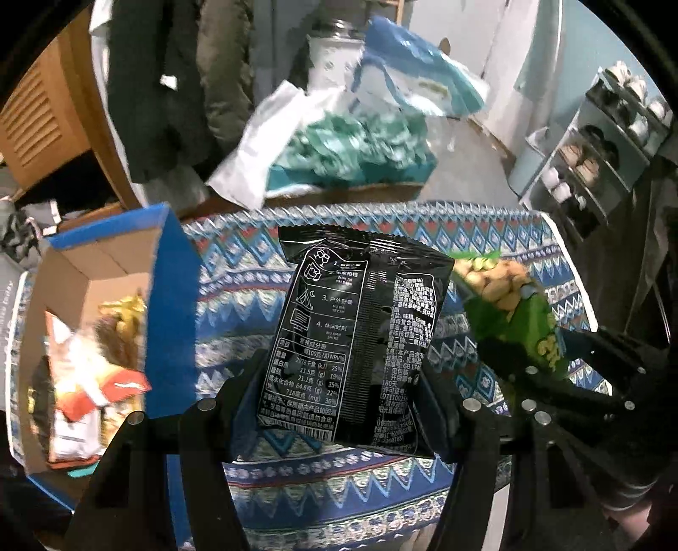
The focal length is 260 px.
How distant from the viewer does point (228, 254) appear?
0.289 metres

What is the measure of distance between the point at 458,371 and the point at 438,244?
178 mm

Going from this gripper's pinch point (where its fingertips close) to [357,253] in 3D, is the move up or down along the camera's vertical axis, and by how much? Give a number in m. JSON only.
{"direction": "up", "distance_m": 0.049}

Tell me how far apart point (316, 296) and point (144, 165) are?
52.2 centimetres

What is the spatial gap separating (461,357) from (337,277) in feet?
0.823

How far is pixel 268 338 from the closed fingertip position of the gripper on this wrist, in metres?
0.146

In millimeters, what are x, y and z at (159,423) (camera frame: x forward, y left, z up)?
(63, 59, -46)

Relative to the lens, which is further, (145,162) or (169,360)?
(145,162)

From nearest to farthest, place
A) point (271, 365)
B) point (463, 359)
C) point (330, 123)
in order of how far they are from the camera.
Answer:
point (271, 365) < point (463, 359) < point (330, 123)

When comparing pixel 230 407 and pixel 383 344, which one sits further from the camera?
pixel 383 344

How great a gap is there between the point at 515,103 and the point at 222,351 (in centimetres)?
186.7

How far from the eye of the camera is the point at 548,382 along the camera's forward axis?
9.0 cm

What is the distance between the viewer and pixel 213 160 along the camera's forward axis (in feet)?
1.474

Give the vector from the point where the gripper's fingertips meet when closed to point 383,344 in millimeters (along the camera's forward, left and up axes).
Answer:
(-29, -18, 11)

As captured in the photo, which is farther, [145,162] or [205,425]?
[145,162]

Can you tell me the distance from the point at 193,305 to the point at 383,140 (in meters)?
0.386

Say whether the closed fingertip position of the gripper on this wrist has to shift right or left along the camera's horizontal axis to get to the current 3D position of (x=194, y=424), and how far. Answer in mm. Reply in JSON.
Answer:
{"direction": "left", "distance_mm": 42}

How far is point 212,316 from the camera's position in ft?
0.866

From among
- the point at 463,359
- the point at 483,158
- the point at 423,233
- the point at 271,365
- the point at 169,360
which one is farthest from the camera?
the point at 483,158

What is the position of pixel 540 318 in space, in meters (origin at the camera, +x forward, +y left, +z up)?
(0.116, -0.117, -0.019)

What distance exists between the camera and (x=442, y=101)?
0.338 m

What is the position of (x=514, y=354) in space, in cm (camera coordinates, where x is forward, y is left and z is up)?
(11.9, -10.0, -3.9)

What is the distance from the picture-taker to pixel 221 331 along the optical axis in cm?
25.0

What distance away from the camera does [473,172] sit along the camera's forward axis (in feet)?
3.633

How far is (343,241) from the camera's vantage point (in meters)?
0.122

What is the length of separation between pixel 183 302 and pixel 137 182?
0.387 metres

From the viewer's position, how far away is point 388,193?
512 mm
